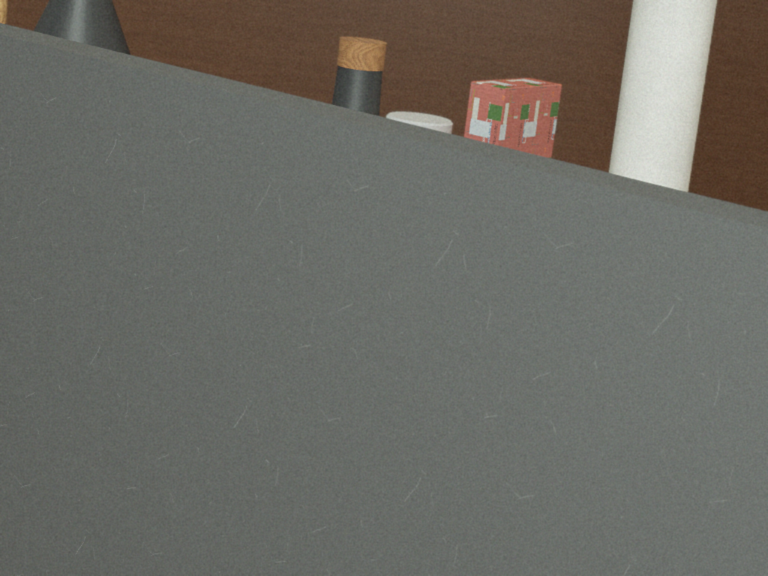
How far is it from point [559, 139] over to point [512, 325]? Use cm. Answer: 372.9 cm
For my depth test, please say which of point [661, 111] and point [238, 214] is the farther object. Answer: Point [661, 111]
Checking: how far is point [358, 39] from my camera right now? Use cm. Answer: 101.7 cm
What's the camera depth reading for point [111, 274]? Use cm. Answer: 53.0 cm
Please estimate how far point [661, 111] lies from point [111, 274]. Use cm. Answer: 46.4 cm
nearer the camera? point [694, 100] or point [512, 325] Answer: Point [512, 325]
